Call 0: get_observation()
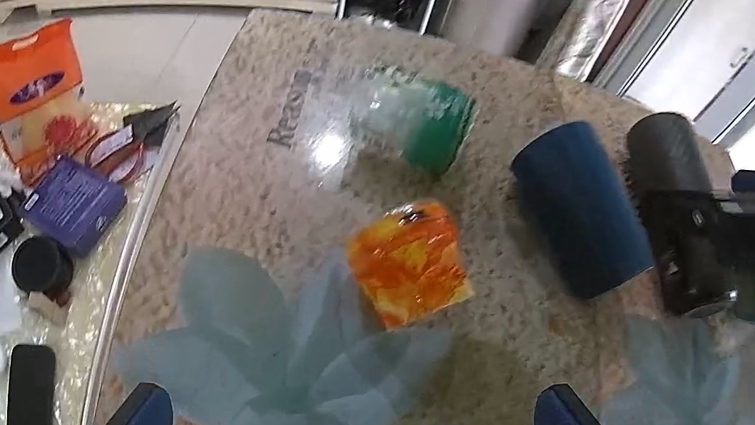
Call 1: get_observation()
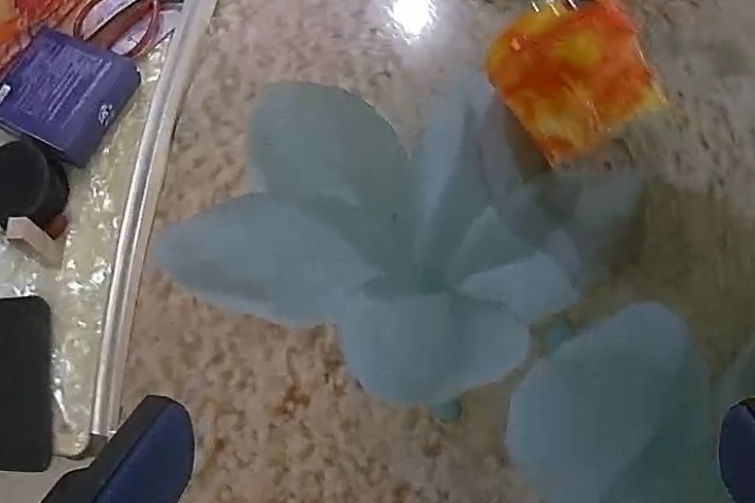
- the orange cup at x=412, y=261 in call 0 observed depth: 23 cm.
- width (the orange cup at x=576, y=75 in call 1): 6 cm.
